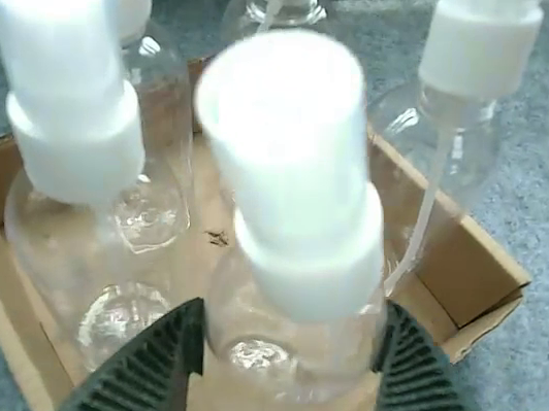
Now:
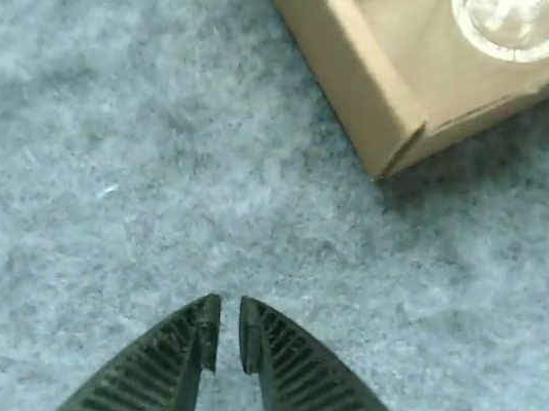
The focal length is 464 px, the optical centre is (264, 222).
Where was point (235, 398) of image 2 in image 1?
out of view
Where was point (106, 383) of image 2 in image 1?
on the gripper
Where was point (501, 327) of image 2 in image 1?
out of view
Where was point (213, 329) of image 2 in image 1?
on the gripper
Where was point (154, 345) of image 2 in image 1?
on the gripper
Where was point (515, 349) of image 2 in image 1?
out of view
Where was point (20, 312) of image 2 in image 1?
out of view
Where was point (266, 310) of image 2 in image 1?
on the gripper
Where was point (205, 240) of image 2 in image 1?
out of view
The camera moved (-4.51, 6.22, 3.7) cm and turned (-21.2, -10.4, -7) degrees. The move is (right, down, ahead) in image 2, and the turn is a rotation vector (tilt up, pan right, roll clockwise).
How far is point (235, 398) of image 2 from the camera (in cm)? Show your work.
In image 1: out of view, so can't triangulate
Depth ~ 13.4 cm
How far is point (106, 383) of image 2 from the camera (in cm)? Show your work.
In image 1: it moves with the camera, so can't triangulate
Depth ~ 9.0 cm
